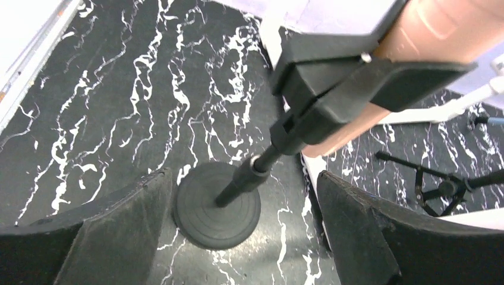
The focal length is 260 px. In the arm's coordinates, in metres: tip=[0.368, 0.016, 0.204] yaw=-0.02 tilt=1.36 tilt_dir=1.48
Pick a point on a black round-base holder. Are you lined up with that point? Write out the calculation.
Black round-base holder: at (216, 228)
Where the gripper would land, going straight down: (243, 175)
Error right in the image ≈ 0.024 m, after correcting for the viewing angle (in raw pixels, the point is left of the landing spot)
Error up in the image ≈ -0.002 m
Image right, in the arm's axes = (cos(yaw), sin(yaw)) = (cos(-0.02), sin(-0.02)) = (1.000, -0.020)
Image up, in the arm's axes = (-sin(yaw), cos(yaw)) = (0.020, 1.000)
Move = error right × image right + error up × image up = 0.024 × (1.000, -0.020) + (-0.002) × (0.020, 1.000) = (0.024, -0.002) m
Target = tip + move = (0.368, 0.016) + (0.024, -0.002) = (0.392, 0.014) m
Length of the move = √(0.024² + (-0.002)²) = 0.024 m
Lined up (within 0.02 m)? 0.024 ≥ 0.02, so no
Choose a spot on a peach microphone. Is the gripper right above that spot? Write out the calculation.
Peach microphone: at (445, 31)
Where the gripper would land, going straight down: (243, 175)
Error right in the image ≈ 0.042 m
Error up in the image ≈ 0.024 m
Image right, in the arm's axes = (cos(yaw), sin(yaw)) = (cos(-0.02), sin(-0.02)) = (1.000, -0.020)
Image up, in the arm's axes = (-sin(yaw), cos(yaw)) = (0.020, 1.000)
Move = error right × image right + error up × image up = 0.042 × (1.000, -0.020) + 0.024 × (0.020, 1.000) = (0.042, 0.023) m
Target = tip + move = (0.368, 0.016) + (0.042, 0.023) = (0.410, 0.039) m
Length of the move = √(0.042² + 0.023²) = 0.048 m
Lined up (within 0.02 m)? 0.048 ≥ 0.02, so no
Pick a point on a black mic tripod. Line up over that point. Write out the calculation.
Black mic tripod: at (456, 185)
Where the gripper would land, going straight down: (243, 175)
Error right in the image ≈ 0.347 m
Error up in the image ≈ 0.059 m, after correcting for the viewing angle (in raw pixels, the point is below the landing spot)
Image right, in the arm's axes = (cos(yaw), sin(yaw)) = (cos(-0.02), sin(-0.02)) = (1.000, -0.020)
Image up, in the arm's axes = (-sin(yaw), cos(yaw)) = (0.020, 1.000)
Move = error right × image right + error up × image up = 0.347 × (1.000, -0.020) + 0.059 × (0.020, 1.000) = (0.348, 0.052) m
Target = tip + move = (0.368, 0.016) + (0.348, 0.052) = (0.716, 0.068) m
Length of the move = √(0.348² + 0.052²) = 0.352 m
Lined up before moving (within 0.02 m)? 0.352 ≥ 0.02, so no
